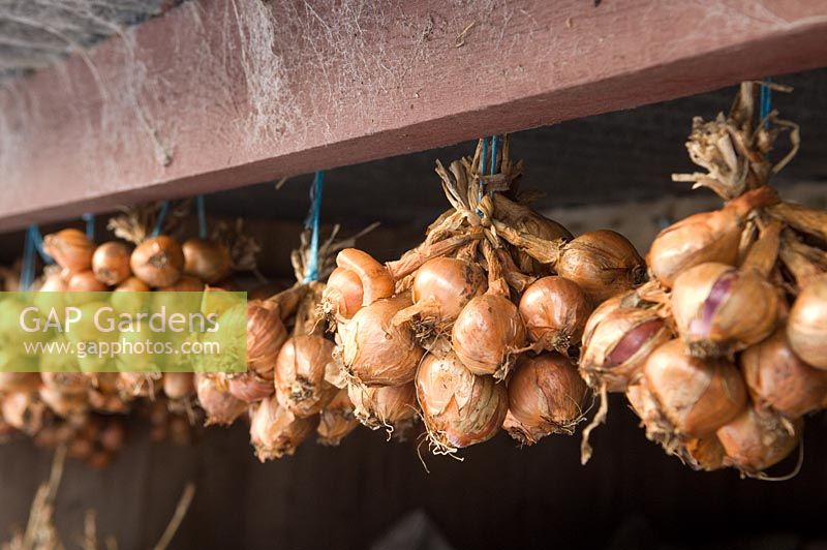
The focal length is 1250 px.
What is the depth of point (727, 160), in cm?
67.4
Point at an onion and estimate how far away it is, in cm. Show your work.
Position in the image: (704, 237)
Edges: (651, 270), (776, 193)
Size in pixels = √((776 - 651)² + (270 - 193)²) = 147 px
Real size ≈ 7.7 cm
Distance = focal length × real size / size in pixels = 1250 × 7.7 / 147 = 65.5 cm
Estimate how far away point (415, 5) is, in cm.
74.8
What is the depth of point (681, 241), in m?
0.651
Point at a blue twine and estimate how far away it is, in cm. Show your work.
Position in the image: (314, 224)
Edges: (310, 281), (318, 171)
Size in pixels = √((318 - 310)² + (281 - 171)²) = 110 px
Real size ≈ 8.6 cm
Distance = focal length × real size / size in pixels = 1250 × 8.6 / 110 = 97.7 cm
